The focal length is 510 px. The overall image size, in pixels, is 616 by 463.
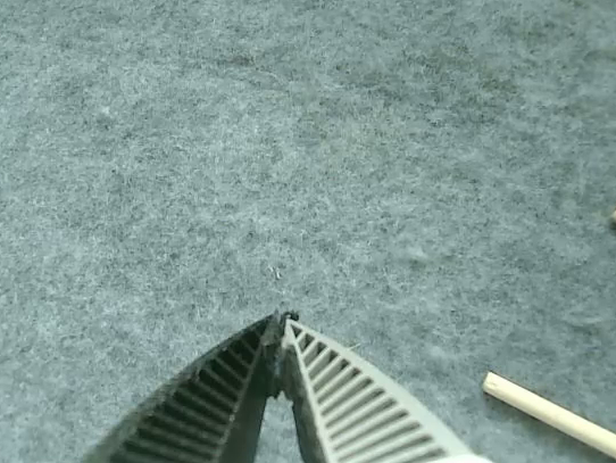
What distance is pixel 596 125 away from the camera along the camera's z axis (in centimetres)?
17.2

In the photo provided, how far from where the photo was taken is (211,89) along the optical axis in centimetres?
20.1

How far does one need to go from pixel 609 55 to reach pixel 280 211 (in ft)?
0.414

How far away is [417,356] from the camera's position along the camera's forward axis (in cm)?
15.1

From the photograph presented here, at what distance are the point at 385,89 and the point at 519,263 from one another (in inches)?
3.07

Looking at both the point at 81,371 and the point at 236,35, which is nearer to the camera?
the point at 81,371

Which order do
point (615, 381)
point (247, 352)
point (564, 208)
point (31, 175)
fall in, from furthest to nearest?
point (31, 175) > point (564, 208) > point (615, 381) > point (247, 352)

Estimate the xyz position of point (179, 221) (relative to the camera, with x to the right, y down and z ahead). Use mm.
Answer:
(-45, -4, 180)

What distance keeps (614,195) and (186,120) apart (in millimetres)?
149

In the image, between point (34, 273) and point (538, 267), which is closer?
point (538, 267)

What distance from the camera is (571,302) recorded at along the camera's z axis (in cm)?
15.1

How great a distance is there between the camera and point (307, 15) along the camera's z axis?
0.682ft

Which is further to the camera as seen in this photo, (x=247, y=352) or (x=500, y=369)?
(x=500, y=369)

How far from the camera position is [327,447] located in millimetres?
78

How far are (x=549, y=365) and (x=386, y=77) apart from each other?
0.366 feet

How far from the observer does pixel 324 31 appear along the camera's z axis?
20.4 centimetres

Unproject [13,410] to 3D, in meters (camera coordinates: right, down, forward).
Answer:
(-0.094, 0.057, 0.162)

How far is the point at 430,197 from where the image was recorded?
0.170 m

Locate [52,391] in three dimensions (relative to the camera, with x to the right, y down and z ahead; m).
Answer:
(-0.082, 0.051, 0.162)

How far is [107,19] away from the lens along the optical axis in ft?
0.734

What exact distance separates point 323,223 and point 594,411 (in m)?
0.095

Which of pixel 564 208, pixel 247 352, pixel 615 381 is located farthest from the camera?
pixel 564 208

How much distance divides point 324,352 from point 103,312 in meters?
0.098
